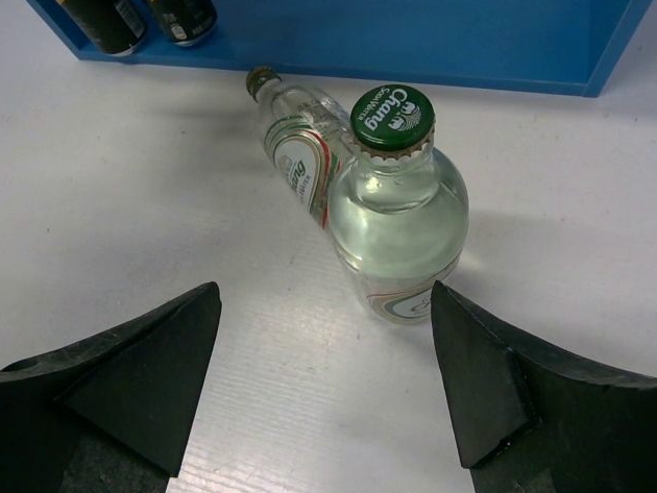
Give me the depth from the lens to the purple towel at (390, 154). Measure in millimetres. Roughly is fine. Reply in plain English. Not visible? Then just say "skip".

skip

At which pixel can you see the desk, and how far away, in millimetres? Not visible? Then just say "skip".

(122, 204), 353 millimeters

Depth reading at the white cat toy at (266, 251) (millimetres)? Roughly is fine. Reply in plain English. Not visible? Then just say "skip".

skip

